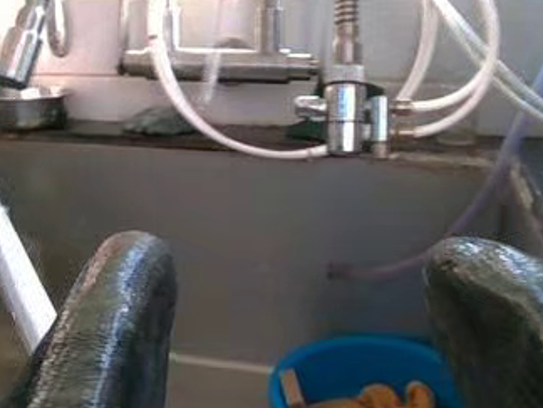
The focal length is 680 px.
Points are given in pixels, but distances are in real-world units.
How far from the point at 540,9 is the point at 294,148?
0.744 ft

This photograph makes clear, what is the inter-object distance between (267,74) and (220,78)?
0.042m

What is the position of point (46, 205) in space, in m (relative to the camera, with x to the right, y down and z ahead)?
(-0.225, 0.001, 0.651)

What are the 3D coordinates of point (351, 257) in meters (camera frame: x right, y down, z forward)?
(0.070, 0.048, 0.600)

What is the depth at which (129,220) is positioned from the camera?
637 mm

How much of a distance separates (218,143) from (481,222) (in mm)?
234

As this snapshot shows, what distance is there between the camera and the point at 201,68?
23.39 inches

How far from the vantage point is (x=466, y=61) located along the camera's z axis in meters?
0.550

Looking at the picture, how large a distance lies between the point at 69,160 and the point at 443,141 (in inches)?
13.57

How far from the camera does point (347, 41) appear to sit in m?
0.408

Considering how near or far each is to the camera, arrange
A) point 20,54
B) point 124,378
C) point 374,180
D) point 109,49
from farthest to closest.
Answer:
point 109,49, point 374,180, point 20,54, point 124,378

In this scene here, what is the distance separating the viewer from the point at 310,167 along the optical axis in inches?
23.03

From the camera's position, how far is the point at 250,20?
63.4 cm

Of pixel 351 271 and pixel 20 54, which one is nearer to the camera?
pixel 20 54

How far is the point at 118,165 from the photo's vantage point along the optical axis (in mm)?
623

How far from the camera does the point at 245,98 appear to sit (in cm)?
61.9

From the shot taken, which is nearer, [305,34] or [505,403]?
[505,403]

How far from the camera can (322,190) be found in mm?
588

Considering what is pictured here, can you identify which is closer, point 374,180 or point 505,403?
point 505,403

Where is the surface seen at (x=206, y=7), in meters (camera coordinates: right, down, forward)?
(-0.063, -0.187, 0.638)

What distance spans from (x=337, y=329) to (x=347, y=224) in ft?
0.339

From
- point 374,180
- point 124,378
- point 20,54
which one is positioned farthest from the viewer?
point 374,180
